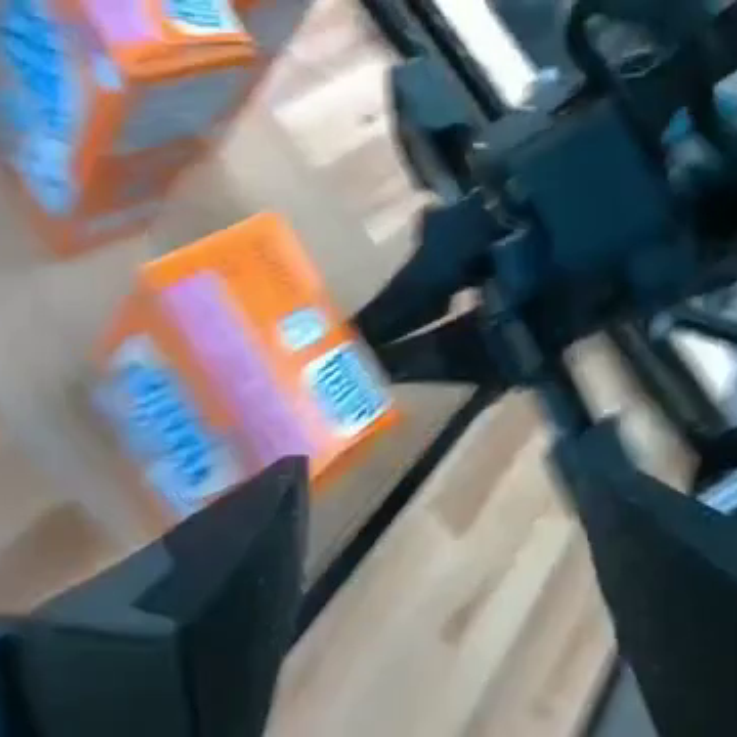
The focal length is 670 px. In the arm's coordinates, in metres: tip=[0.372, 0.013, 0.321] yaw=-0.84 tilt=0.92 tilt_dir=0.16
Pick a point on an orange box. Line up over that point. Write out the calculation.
Orange box: pixel (242, 385)
Going straight down, the gripper lands at: (66, 594)
Gap right in the image ≈ -0.010 m, ignoring height (the point only appears right of the landing spot because of the viewpoint)
Gap up in the image ≈ 0.040 m
Image right, in the arm's axes = (cos(yaw), sin(yaw)) = (cos(-0.84), sin(-0.84)) = (0.667, -0.745)
Image up, in the arm's axes = (-sin(yaw), cos(yaw)) = (0.745, 0.667)
Move = gap right · image right + gap up · image up = -0.010 · (0.667, -0.745) + 0.040 · (0.745, 0.667) = (0.023, 0.034) m
Target = tip + move = (0.372, 0.013) + (0.023, 0.034) = (0.395, 0.047) m
Length of the move = √(0.023² + 0.034²) = 0.041 m
Lined up before the move (within 0.02 m)? 0.041 ≥ 0.02, so no
